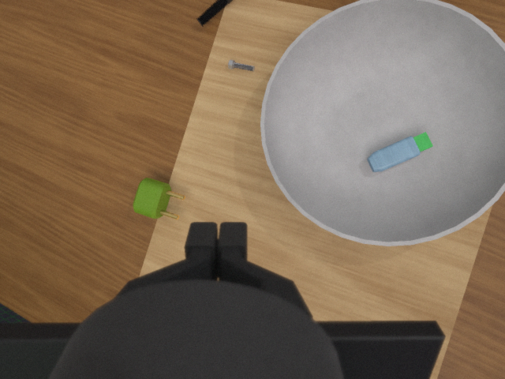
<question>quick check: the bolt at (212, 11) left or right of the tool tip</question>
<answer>Left, I think.</answer>
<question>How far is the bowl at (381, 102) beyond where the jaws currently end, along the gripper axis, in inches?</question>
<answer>7.2 in more.</answer>
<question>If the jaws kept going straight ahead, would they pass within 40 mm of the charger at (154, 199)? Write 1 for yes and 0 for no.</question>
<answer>0</answer>
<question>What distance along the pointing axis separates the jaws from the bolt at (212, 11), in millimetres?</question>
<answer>Still 255 mm.</answer>
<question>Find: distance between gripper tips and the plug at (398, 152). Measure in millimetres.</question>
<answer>About 198 mm from the plug at (398, 152).</answer>
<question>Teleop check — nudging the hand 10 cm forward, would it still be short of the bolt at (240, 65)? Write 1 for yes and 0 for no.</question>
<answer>1</answer>
